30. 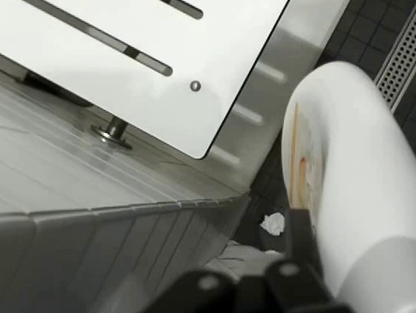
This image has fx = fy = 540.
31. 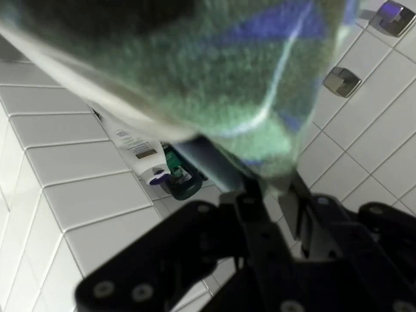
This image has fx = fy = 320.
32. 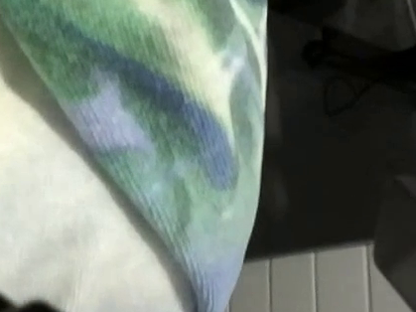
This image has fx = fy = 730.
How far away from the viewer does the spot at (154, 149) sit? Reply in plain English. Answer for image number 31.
The depth is 72.9 centimeters.
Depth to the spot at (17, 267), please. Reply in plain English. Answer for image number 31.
About 52.6 centimeters from the camera.
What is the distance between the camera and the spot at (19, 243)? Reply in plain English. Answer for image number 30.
I'd estimate 26.9 centimeters.
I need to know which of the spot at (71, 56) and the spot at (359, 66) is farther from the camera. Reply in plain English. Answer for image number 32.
The spot at (359, 66) is deeper.
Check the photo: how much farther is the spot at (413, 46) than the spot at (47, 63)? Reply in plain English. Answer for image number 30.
The spot at (413, 46) is 39.0 centimeters farther back.
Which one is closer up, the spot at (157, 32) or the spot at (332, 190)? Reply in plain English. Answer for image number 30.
It looks like the spot at (332, 190) is nearer.
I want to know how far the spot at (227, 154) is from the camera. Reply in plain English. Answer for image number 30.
125.7 centimeters, roughly.
